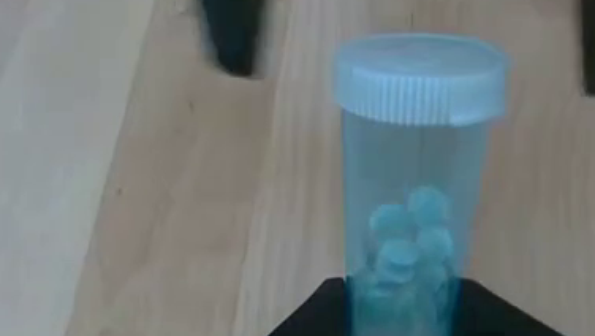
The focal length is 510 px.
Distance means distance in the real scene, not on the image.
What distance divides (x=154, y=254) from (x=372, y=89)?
3.99 inches

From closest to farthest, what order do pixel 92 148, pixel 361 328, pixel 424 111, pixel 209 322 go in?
pixel 424 111 < pixel 361 328 < pixel 209 322 < pixel 92 148

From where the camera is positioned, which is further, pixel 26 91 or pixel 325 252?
pixel 26 91

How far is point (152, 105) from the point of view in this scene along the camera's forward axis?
0.170 meters

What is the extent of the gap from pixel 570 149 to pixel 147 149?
0.126 meters

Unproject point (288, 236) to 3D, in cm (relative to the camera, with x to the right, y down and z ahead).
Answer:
(-0.2, 2.0, 14.5)

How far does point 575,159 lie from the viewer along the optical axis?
0.138 m

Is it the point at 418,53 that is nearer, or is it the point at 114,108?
the point at 418,53

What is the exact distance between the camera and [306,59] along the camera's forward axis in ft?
0.548

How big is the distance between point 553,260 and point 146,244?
0.114 meters

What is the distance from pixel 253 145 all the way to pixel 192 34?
0.155 feet

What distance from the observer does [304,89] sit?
0.534 ft

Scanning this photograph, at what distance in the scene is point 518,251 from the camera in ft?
0.431

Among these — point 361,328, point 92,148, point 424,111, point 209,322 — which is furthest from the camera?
point 92,148

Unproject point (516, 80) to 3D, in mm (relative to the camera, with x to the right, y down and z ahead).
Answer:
(66, -27, 151)

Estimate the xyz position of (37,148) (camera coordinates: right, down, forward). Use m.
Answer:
(-0.081, -0.006, 0.172)

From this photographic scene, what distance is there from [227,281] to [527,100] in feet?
0.335

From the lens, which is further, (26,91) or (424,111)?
(26,91)

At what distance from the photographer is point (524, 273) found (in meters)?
0.129

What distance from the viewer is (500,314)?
0.266ft

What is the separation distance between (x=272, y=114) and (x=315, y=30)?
32 mm

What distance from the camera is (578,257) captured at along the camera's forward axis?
0.419ft

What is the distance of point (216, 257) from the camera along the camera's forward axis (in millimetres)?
147
